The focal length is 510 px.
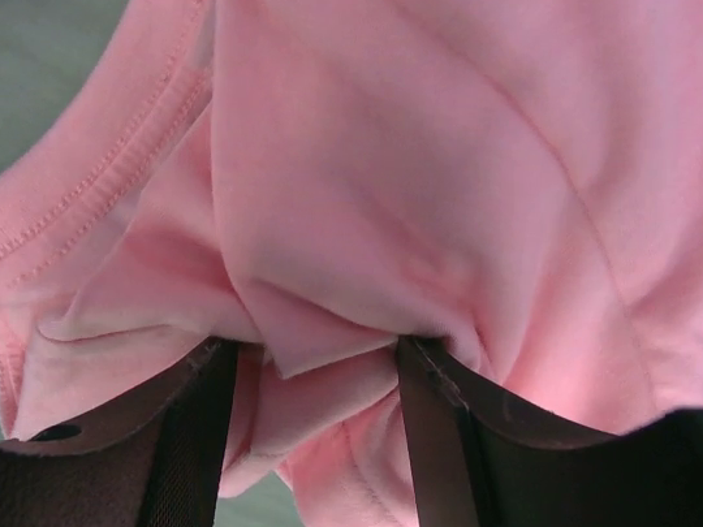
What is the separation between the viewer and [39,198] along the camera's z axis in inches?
4.83

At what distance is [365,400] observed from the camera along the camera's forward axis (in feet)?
0.452

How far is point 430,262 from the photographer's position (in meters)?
0.135

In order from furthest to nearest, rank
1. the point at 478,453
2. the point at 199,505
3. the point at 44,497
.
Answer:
the point at 199,505 → the point at 478,453 → the point at 44,497

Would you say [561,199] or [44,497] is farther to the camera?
[561,199]

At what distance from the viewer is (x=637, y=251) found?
0.146m

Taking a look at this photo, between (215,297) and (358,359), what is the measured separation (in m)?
0.041

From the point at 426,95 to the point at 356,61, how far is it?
18mm

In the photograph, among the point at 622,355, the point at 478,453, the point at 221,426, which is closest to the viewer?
the point at 478,453

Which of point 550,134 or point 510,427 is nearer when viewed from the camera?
point 510,427

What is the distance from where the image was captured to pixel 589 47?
0.403 ft

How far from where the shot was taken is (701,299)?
0.151 metres

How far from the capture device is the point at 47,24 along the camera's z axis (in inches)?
4.54

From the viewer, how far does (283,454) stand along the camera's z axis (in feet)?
0.451

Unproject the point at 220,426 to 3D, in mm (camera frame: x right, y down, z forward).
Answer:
(-31, 39, 119)

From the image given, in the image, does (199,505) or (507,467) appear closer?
(507,467)

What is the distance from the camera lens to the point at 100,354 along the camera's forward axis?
0.132 metres

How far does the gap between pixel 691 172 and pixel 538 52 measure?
5.5 centimetres

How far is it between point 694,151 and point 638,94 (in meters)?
0.023

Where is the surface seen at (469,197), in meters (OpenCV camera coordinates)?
(0.029, -0.017, 0.130)

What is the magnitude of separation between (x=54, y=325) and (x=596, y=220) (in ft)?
0.481

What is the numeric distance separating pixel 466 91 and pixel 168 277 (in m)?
0.085

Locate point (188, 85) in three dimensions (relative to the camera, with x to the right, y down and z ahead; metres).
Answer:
(-0.037, -0.040, 0.115)
